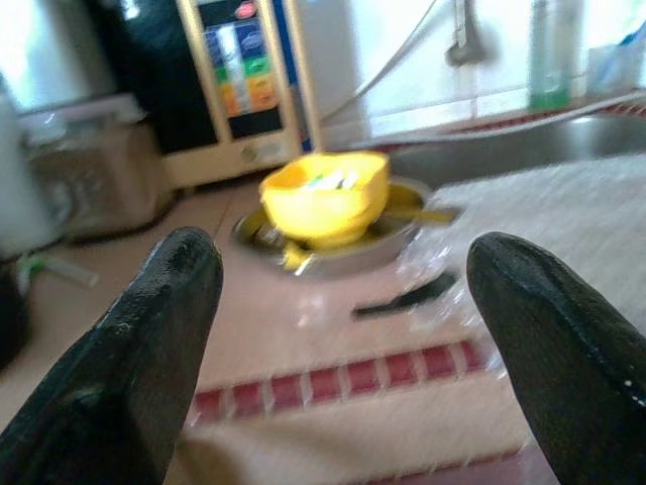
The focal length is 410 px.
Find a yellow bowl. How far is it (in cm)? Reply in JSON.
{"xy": [330, 217], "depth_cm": 30.6}
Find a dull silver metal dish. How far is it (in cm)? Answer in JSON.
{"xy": [348, 262], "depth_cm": 29.0}
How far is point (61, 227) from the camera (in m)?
0.462
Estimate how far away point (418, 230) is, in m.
0.301
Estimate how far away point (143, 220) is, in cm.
46.8
